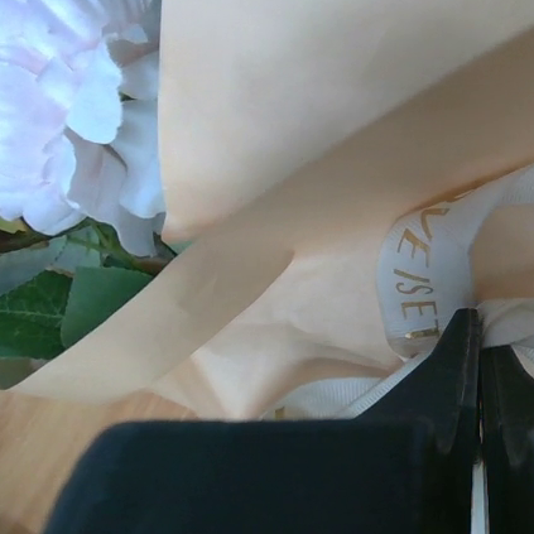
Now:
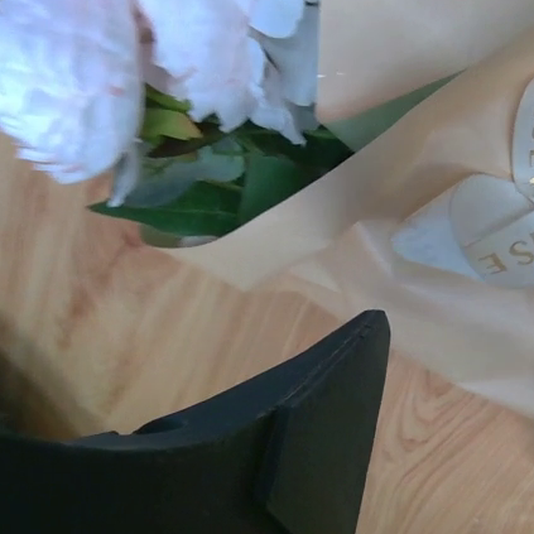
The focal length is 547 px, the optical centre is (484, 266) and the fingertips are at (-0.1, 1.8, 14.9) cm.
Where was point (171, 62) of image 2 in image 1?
out of view
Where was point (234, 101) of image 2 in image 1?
[50, 206]
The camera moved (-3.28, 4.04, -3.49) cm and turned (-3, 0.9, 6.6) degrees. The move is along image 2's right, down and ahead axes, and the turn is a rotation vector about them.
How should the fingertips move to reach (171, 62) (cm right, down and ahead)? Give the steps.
Match in image 1: out of view, so can't triangulate
Depth by eye ≈ 15.2 cm
Right of the camera ≈ -8.8 cm
Down from the camera ≈ -5.8 cm
From the fingertips = (right, down, depth) - fingertips = (-8.8, -5.8, 15.2) - (-0.1, 1.8, 14.9) = (-8.7, -7.6, 0.3) cm
Between the fingers? no
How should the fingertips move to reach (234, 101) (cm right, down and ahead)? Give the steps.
Match in image 1: (50, 206)
Lens distortion: small
With the camera's turn undone = (50, 206) rotated by (3, -0.9, -6.6) degrees = (28, 228)
Disparity in x = 28 - 234 = -206 px
Pixels from centre = 28 - 484 = -456 px
Depth = (focal length * move right - pixels from centre * move ahead) / disparity = (547 * (-3.28) - (-456) * (-3.49)) / (-206) = (-1794.16 - 1591.44) / (-206) = -3385.6 / (-206) = 16.4 cm
Right of the camera = (x - centre x) * depth / focal length = (234 - 484) * 16.4 / 547 = -7.5 cm
Down from the camera = (y - centre y) * depth / focal length = (101 - 266) * 16.4 / 547 = -4.9 cm
From the fingertips = (right, down, depth) - fingertips = (-7.5, -4.9, 16.4) - (-0.1, 1.8, 14.9) = (-7.4, -6.7, 1.5) cm
Between the fingers? no
